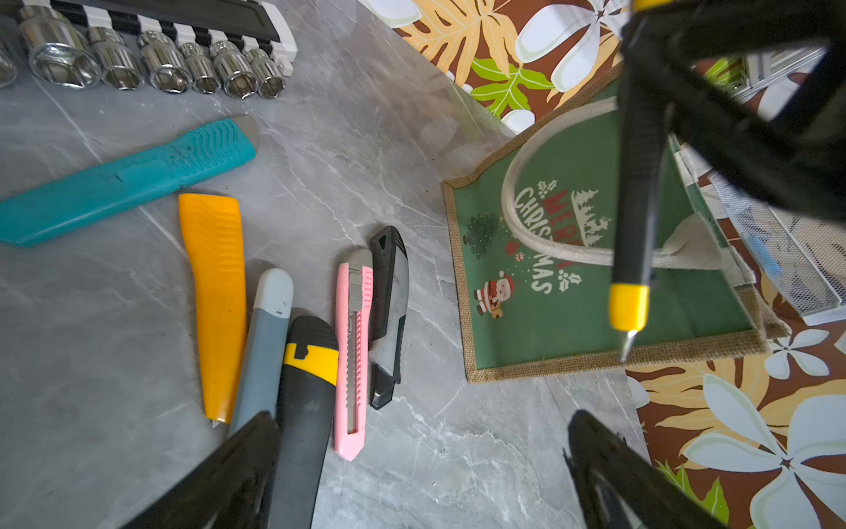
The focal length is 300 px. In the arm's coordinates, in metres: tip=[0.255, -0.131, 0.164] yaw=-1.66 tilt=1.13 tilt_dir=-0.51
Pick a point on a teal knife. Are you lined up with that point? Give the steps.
Teal knife: at (101, 188)
Spot straight below the gripper: (270, 431)
Offset right in the image: about -0.125 m
Offset up in the image: about 0.115 m
Image right, in the arm's axes = (cos(yaw), sin(yaw)) = (cos(-1.66), sin(-1.66)) = (-0.089, -0.996)
Image up, in the arm's axes = (-sin(yaw), cos(yaw)) = (0.996, -0.089)
Move = offset right * image right + offset up * image up = -0.125 * (-0.089, -0.996) + 0.115 * (0.996, -0.089) = (0.126, 0.114) m
Target = tip + move = (0.255, -0.131) + (0.126, 0.114) = (0.381, -0.017) m
Distance to move = sqrt(0.126^2 + 0.114^2) = 0.170 m
Lined up (within 0.02 m)? 0.170 >= 0.02, so no
